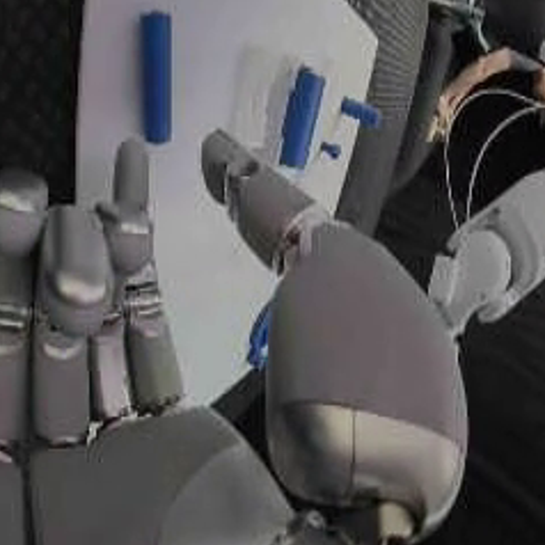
Does the camera see the surface at column 461, row 259 at a greater distance than the peg at column 156, row 74?
a: No
b: Yes

b

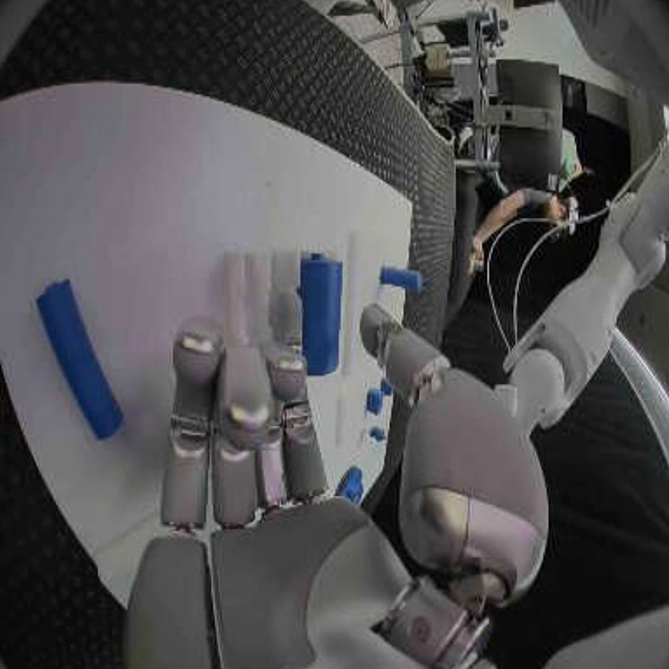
Does the camera see the surface at column 210, row 222 at a greater distance than the surface at column 289, row 268?
a: No
b: Yes

a

